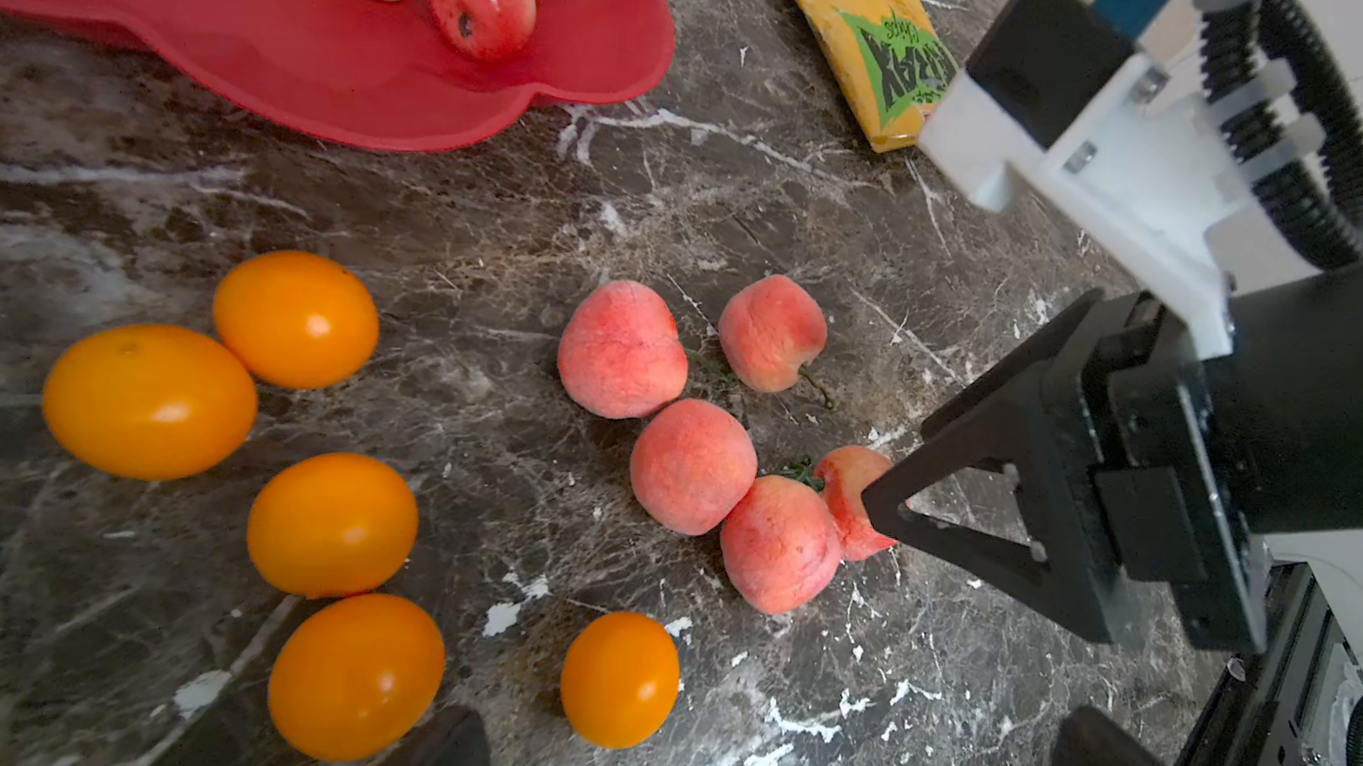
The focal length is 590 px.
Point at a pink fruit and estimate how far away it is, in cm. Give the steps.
Pixel: (691, 458)
Edge pixels: (648, 512), (735, 419)
Span in the image = sqrt((735 - 648)^2 + (512 - 419)^2) = 127 px
Actual span: about 3.9 cm
Distance = focal length * actual span / span in the image = 590 * 3.9 / 127 = 18.1 cm
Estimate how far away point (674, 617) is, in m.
0.200
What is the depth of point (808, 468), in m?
0.253
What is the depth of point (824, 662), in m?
0.227
